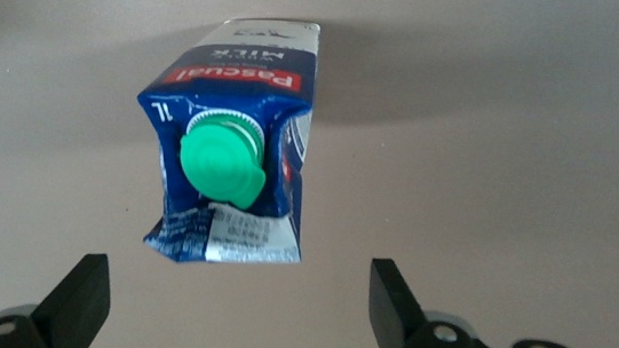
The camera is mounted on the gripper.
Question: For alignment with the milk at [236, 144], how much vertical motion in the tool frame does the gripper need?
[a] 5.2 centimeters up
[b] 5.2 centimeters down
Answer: a

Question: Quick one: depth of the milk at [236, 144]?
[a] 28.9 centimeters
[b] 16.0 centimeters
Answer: b

